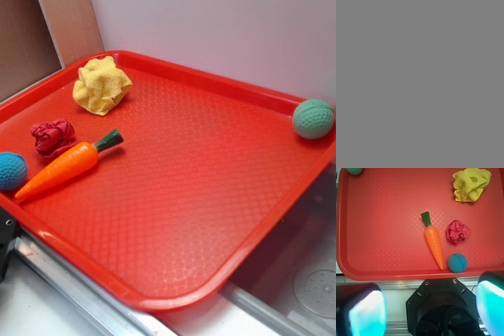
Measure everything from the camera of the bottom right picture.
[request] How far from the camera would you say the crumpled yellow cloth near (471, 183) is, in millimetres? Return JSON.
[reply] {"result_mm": 248}
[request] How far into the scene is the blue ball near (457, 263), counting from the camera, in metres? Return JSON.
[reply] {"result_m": 0.253}
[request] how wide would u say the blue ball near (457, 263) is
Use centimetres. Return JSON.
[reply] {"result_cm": 3.9}
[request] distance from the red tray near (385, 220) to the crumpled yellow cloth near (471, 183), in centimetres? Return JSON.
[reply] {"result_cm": 20.0}
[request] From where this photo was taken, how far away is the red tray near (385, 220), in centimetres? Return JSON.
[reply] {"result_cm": 28.3}
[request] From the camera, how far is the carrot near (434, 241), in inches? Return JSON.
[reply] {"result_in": 10.4}
